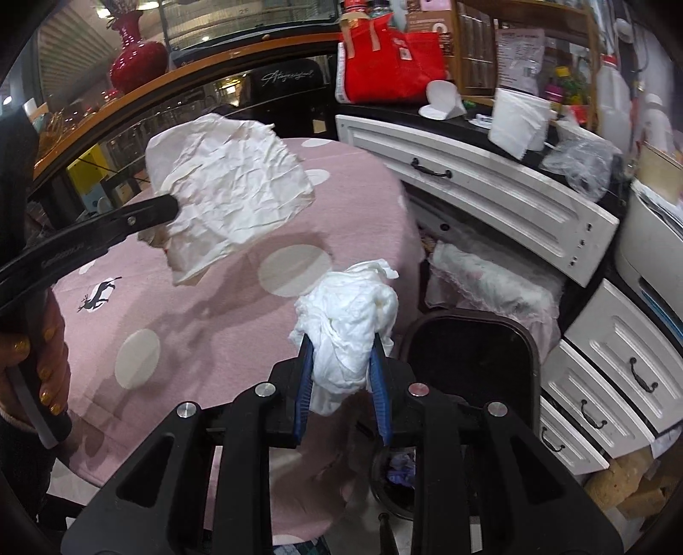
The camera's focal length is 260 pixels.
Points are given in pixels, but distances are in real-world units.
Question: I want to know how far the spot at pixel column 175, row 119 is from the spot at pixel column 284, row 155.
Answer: around 130.0 cm

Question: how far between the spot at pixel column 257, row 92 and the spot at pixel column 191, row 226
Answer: around 131.8 cm

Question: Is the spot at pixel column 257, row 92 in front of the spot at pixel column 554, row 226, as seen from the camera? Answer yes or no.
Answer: no

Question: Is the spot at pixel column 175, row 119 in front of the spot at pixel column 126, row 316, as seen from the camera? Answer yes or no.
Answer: no

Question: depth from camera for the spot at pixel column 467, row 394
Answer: around 51.1 cm

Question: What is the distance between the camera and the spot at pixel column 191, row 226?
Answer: around 15.6 cm

